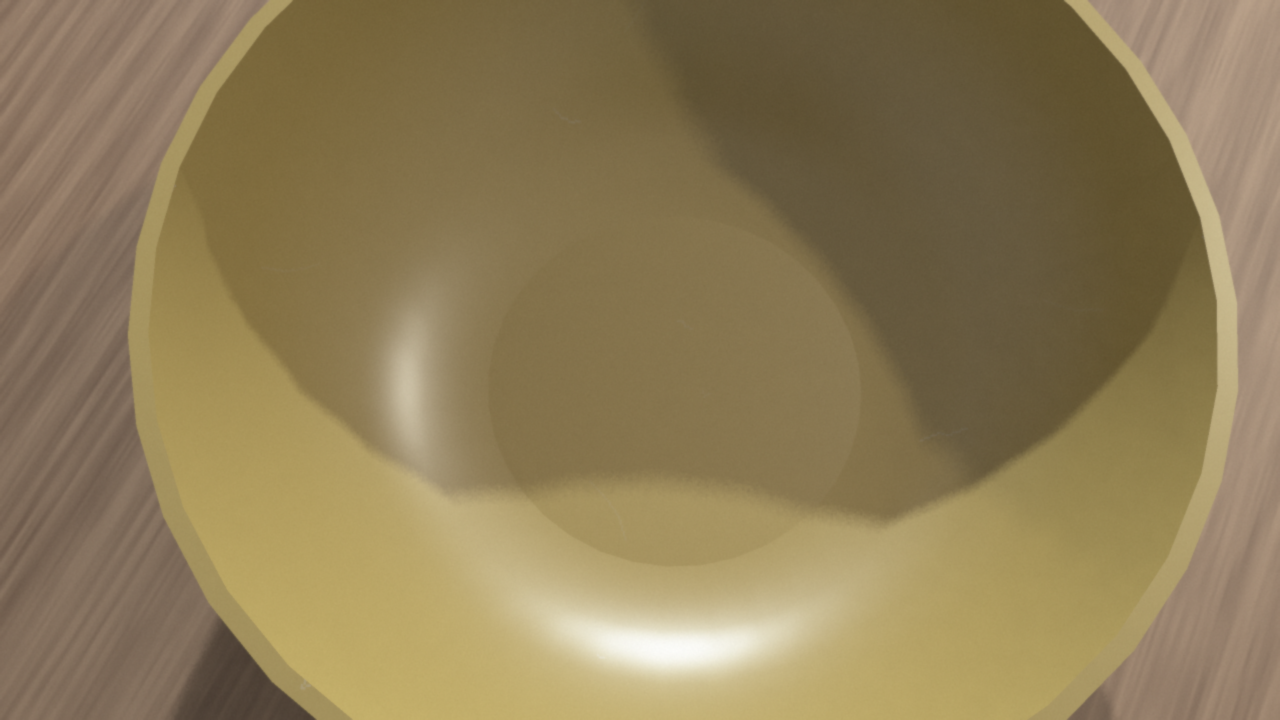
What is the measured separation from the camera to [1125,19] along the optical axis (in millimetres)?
300

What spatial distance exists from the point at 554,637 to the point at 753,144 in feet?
0.33

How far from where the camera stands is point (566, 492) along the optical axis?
257 millimetres

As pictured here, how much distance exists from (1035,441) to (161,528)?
154 millimetres

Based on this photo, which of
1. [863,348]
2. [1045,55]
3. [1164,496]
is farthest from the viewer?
[863,348]

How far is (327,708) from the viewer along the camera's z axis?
7.73 inches

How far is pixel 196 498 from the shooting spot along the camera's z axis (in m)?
0.21

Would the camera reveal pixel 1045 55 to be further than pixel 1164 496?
Yes

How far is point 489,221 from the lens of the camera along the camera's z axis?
0.27 meters

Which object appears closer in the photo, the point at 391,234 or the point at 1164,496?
the point at 1164,496

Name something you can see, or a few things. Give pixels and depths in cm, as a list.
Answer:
- bowl (683,356): 26.7 cm

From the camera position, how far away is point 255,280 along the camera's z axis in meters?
0.24

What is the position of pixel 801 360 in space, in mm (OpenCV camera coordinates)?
(30, 0, 267)

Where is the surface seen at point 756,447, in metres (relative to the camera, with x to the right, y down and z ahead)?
(0.021, 0.016, 0.260)

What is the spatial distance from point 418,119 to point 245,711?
109 millimetres

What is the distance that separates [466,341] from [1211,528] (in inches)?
5.46

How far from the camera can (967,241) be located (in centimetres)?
26.4

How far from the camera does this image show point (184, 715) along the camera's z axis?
0.25m
